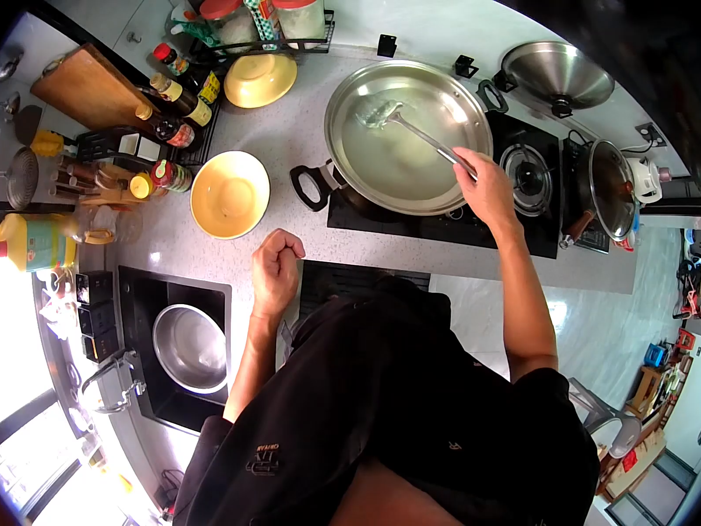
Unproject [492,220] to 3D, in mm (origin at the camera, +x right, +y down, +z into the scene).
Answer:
(216, -65, 367)

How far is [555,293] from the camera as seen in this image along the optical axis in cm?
161.9

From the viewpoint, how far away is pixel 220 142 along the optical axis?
624mm

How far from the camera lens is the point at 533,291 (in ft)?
1.117

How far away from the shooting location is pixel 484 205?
37.2cm

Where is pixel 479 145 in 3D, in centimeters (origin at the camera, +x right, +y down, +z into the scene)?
(29.3, -26.9, 52.3)

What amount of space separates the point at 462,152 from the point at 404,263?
13.27 inches

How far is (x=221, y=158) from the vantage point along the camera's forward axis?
0.595m

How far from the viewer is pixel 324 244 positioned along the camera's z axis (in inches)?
26.03

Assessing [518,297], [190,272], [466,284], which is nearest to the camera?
[518,297]

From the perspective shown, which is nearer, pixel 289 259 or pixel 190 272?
pixel 289 259

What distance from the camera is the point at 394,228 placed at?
2.859 feet

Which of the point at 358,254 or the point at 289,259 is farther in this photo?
the point at 358,254

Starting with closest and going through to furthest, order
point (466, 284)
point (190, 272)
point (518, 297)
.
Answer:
point (518, 297)
point (190, 272)
point (466, 284)

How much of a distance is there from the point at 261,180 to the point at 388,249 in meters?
0.368

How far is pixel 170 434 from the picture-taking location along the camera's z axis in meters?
0.733

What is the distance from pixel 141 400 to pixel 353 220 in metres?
1.054

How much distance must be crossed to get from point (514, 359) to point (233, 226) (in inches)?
26.86

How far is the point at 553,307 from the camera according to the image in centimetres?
324.4

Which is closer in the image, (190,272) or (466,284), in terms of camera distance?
(190,272)

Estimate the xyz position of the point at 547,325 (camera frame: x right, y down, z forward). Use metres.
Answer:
(0.304, 0.096, 0.328)

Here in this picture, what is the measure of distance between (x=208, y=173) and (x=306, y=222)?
0.933 ft

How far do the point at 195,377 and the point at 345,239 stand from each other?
30.71 inches
